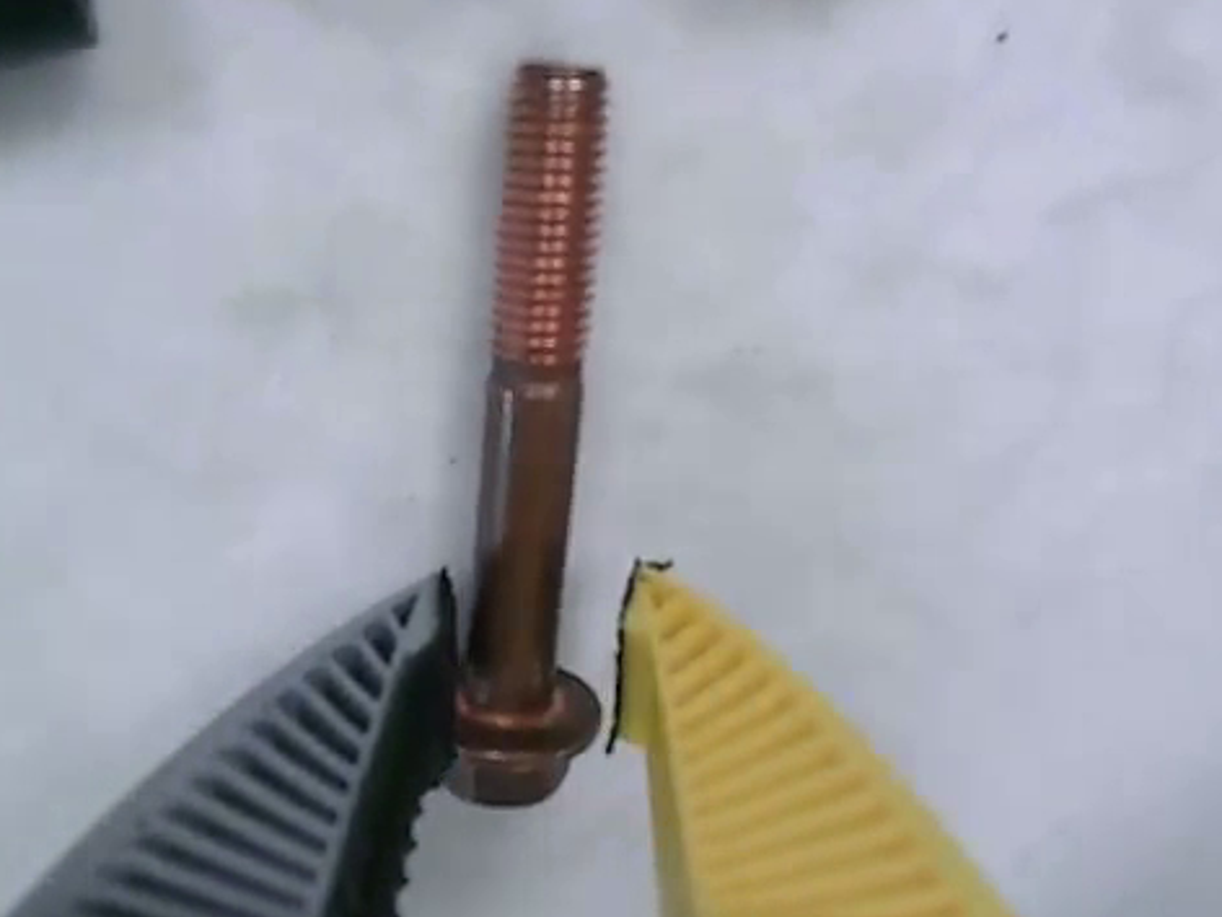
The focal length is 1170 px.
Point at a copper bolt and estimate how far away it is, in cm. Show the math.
Location: (542, 369)
Opposite edges: (517, 808), (584, 67)
Span in the image = √((584 - 517)² + (808 - 67)²) = 744 px
Actual span ≈ 7.9 cm
Depth = focal length · actual span / span in the image = 1170 · 7.9 / 744 = 12.4 cm
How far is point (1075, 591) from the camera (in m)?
0.161
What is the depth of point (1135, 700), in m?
0.171
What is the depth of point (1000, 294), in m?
0.140
